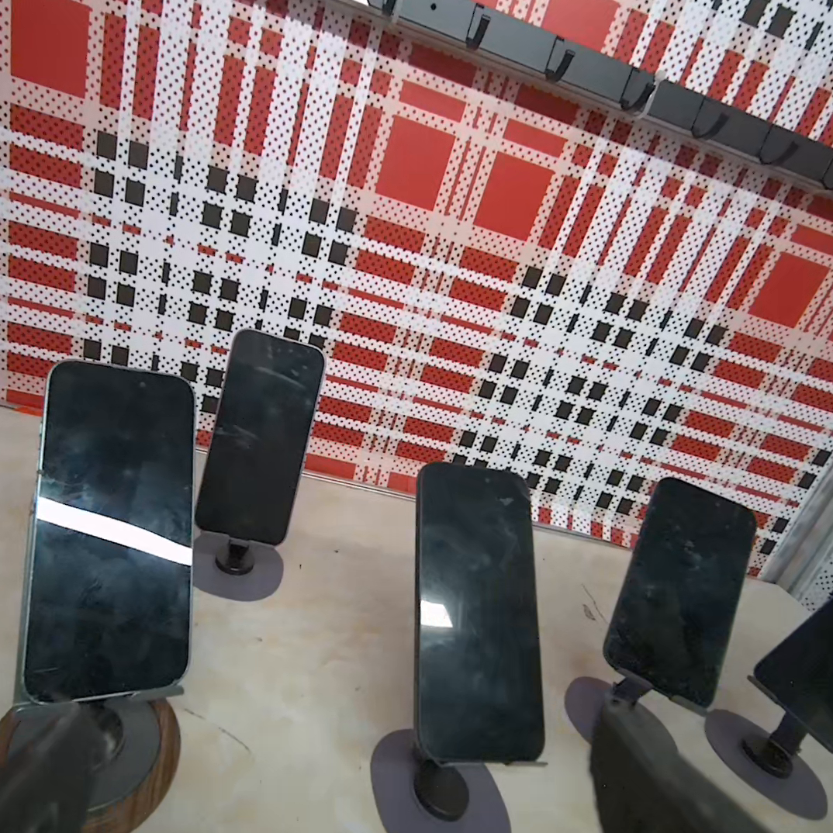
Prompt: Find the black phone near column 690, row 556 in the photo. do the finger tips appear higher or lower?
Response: lower

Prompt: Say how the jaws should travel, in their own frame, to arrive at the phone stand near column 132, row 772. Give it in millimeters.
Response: 103 mm to the left / 168 mm down / 106 mm forward

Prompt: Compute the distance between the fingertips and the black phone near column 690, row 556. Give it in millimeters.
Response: 388 mm

